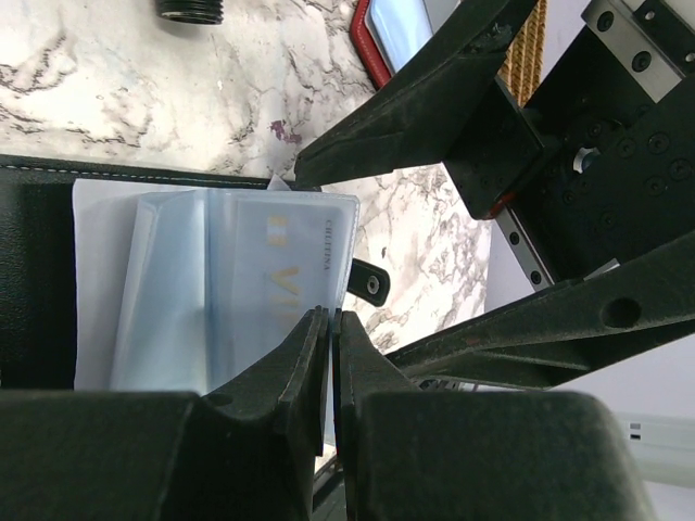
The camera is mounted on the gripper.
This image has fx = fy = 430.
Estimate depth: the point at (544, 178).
Somewhere near 178 millimetres.
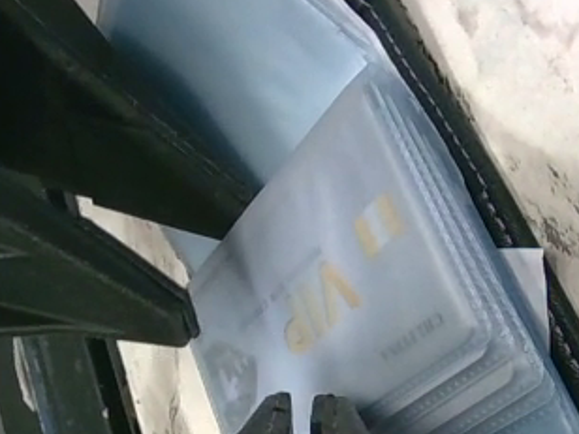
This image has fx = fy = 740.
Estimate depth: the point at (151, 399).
Somewhere near 250 millimetres.
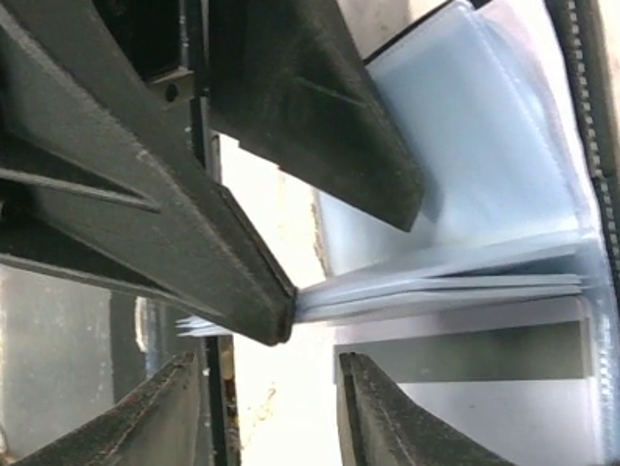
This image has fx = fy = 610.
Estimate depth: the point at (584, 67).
Somewhere near 144 millimetres.
